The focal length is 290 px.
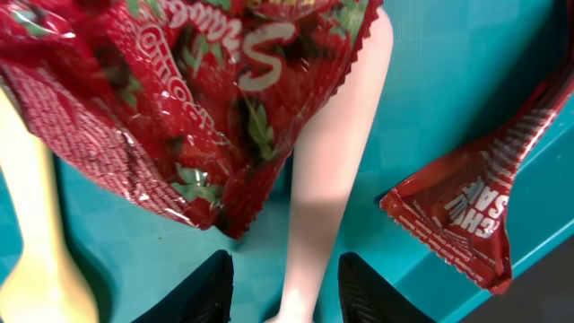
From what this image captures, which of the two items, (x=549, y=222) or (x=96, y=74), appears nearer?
(x=96, y=74)

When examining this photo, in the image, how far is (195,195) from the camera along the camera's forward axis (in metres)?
0.069

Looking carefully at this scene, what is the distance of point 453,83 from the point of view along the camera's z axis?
3.31 inches

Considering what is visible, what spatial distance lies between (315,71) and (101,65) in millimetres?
45

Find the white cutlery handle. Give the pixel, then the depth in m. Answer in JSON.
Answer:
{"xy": [327, 180], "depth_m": 0.085}

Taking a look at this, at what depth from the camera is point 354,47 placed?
67mm

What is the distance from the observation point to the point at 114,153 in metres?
0.065

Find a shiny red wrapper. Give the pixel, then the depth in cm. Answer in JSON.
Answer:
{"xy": [198, 100], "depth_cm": 6.5}

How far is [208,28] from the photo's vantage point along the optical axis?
6.2 centimetres

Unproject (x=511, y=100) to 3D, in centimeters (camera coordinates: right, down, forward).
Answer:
(6.7, -1.8, 8.5)

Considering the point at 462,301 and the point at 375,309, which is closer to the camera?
the point at 375,309

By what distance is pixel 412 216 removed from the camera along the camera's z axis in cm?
9.1

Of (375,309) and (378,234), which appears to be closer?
(375,309)

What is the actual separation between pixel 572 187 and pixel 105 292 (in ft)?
0.537

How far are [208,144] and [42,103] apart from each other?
0.036 metres

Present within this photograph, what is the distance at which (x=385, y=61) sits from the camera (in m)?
0.076

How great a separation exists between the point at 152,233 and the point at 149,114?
0.187 feet

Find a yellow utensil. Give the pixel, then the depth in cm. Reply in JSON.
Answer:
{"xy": [36, 242], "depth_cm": 9.7}

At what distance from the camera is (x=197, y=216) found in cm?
7.1

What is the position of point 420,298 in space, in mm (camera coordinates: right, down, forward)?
(49, 50, 104)
